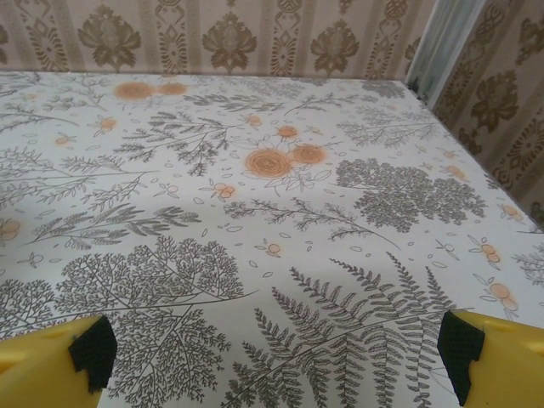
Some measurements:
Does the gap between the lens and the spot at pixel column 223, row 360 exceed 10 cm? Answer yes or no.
Yes

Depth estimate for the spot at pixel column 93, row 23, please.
37.4 cm

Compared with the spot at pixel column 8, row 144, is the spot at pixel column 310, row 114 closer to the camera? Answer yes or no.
No

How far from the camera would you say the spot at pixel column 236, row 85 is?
38.9 cm

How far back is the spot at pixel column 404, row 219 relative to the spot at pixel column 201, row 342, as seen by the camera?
8.4 cm

